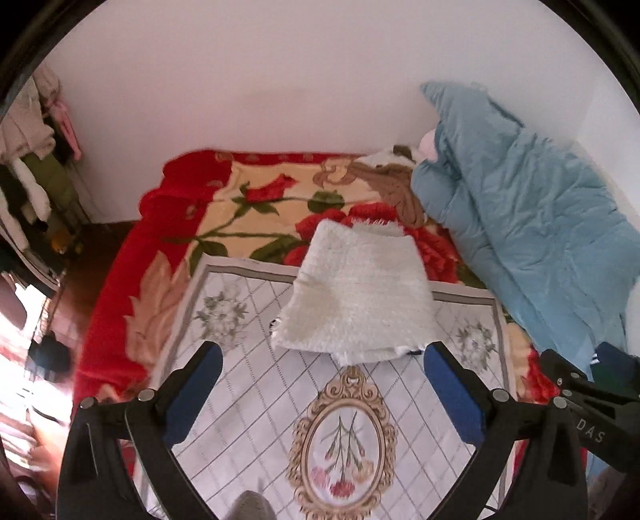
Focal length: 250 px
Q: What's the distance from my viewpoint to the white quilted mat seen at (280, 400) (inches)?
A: 16.7
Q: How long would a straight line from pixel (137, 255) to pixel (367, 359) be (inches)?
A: 26.6
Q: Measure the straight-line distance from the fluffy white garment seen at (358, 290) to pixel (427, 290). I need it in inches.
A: 5.1
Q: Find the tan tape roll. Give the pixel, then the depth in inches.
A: No tan tape roll in this image.
